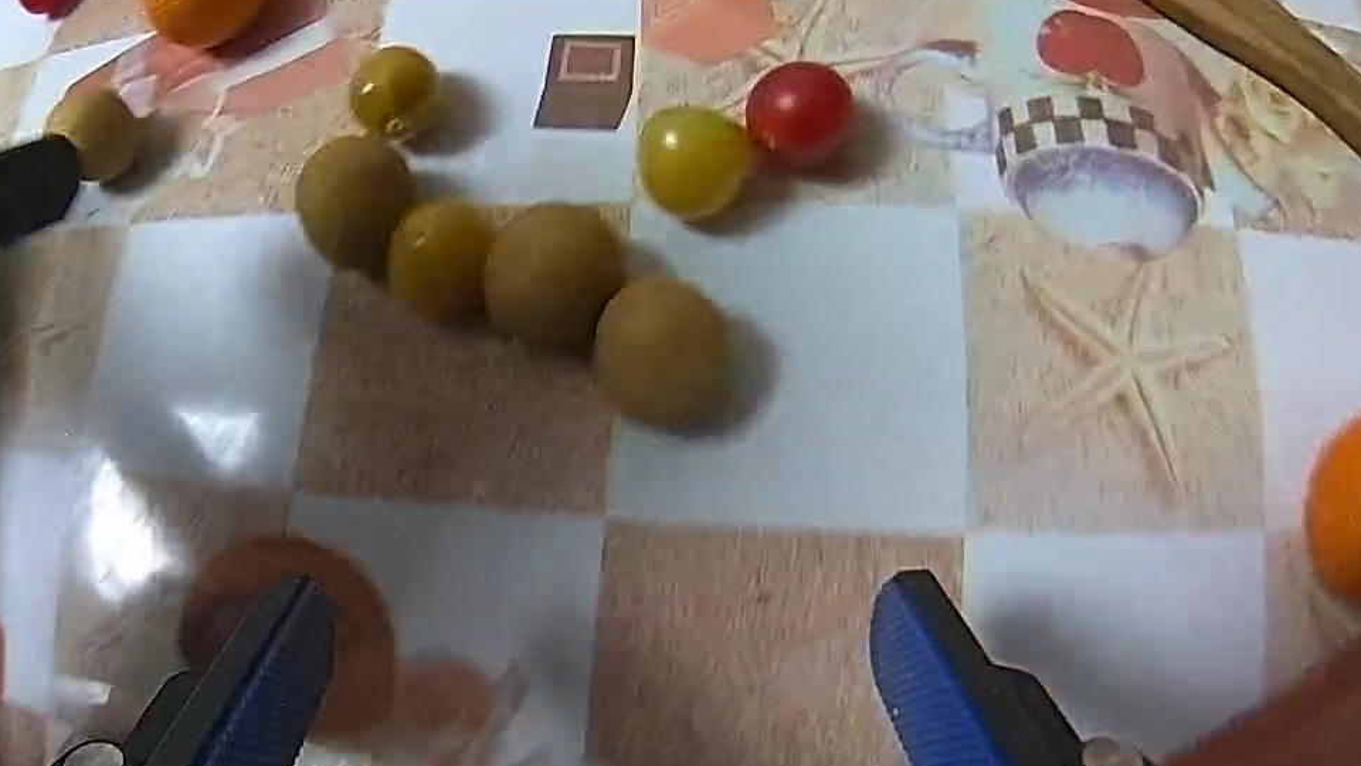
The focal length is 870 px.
What's the brown round fruit at (553,265)'s width (millimetres)? Just the number.
Answer:
23
How far into the scene is the brown round fruit at (553,265), counting from the camera (millimetres)? Just the number.
Answer:
149
